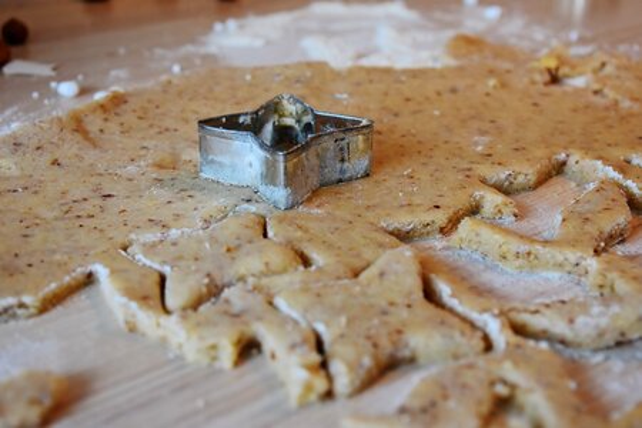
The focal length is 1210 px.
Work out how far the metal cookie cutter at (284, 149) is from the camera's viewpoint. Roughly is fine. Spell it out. three hundred twenty-six millimetres
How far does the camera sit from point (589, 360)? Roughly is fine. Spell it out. two hundred seventy-nine millimetres
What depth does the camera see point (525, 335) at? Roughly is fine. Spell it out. two hundred eighty-five millimetres
